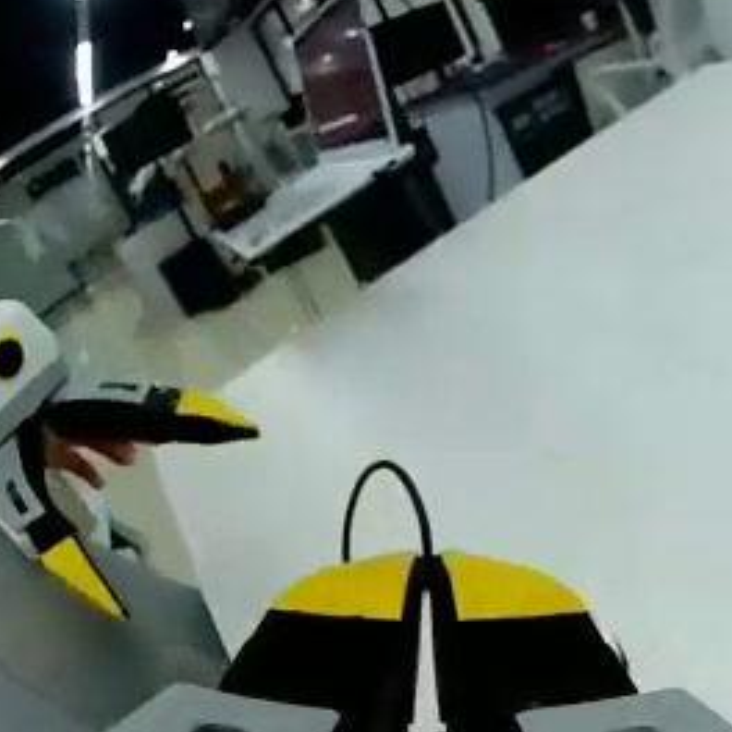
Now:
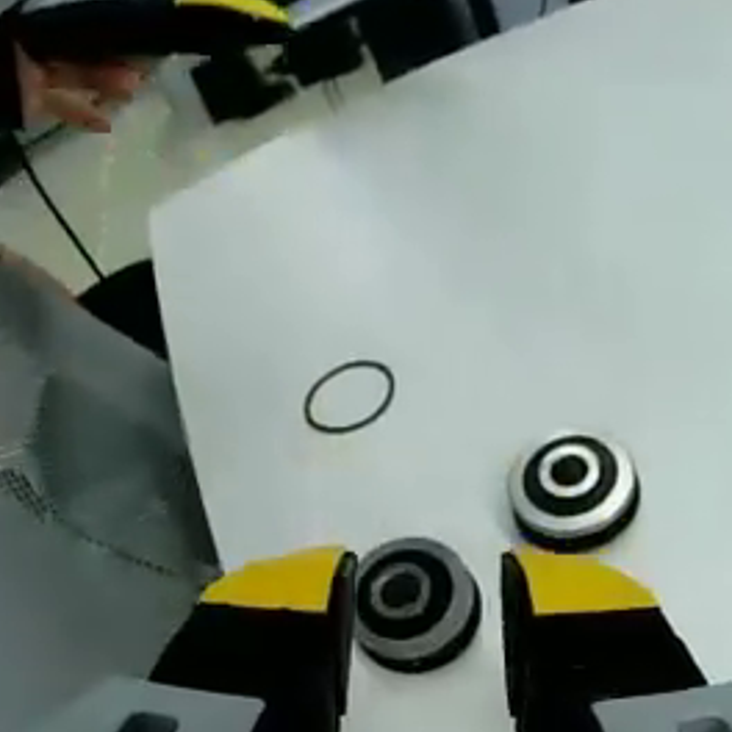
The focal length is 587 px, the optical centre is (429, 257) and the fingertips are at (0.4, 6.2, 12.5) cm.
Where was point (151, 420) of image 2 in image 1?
[194, 646]
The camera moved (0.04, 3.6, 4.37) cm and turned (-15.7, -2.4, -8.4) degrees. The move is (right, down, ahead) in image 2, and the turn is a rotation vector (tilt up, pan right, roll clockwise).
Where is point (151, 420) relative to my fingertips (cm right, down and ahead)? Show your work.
Match in image 1: (194, 646)
Lens distortion: too large to triangulate
Depth ≈ 30.6 cm
Right of the camera ≈ -16.2 cm
Down from the camera ≈ 9.5 cm
Offset = (right, down, depth) − fingertips = (-16.2, 9.5, 30.6) − (0.4, 6.2, 12.5) = (-16.6, 3.3, 18.1) cm
Would closing now pinch that exact spot? no
